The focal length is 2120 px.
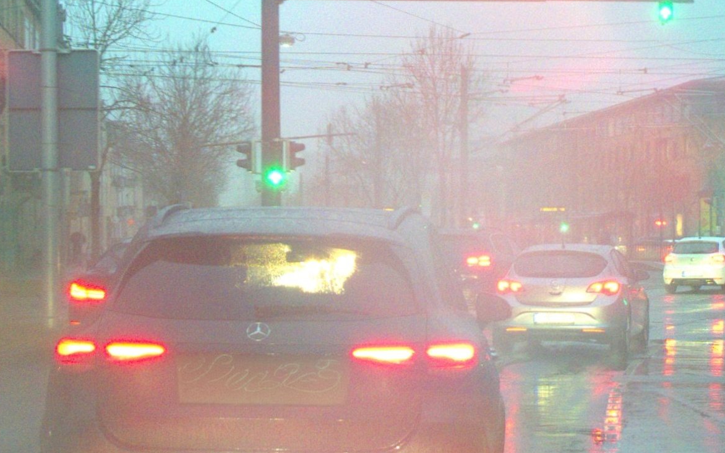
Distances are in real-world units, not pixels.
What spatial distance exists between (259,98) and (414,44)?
0.60 m

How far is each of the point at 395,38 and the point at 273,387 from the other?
1.34 meters

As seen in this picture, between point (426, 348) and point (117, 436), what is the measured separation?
1172 mm

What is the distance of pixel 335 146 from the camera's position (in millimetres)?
7683

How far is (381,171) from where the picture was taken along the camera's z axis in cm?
773

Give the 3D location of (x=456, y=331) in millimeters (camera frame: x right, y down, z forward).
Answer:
(343, 378, 7700)

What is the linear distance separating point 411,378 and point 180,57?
1.43m

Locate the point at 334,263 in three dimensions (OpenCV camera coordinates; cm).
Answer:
(-10, 13, 775)

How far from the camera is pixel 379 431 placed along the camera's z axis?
7689 millimetres

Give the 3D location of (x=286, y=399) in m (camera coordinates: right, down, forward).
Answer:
(-0.28, 0.63, 7.70)

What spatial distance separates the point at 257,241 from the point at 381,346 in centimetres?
59

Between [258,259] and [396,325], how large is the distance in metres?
0.56

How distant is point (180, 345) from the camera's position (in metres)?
7.75

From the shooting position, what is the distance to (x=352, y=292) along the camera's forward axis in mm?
7786

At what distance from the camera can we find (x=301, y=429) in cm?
768

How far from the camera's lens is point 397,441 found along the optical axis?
25.1ft

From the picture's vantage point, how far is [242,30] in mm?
7644

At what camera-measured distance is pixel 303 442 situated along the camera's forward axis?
25.3ft
